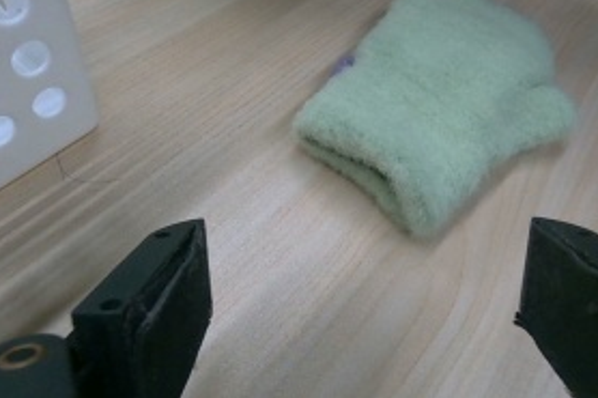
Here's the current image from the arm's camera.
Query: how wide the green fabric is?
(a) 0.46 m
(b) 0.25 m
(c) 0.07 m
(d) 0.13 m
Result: (c) 0.07 m
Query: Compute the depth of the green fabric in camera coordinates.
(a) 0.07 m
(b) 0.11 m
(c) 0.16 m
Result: (c) 0.16 m
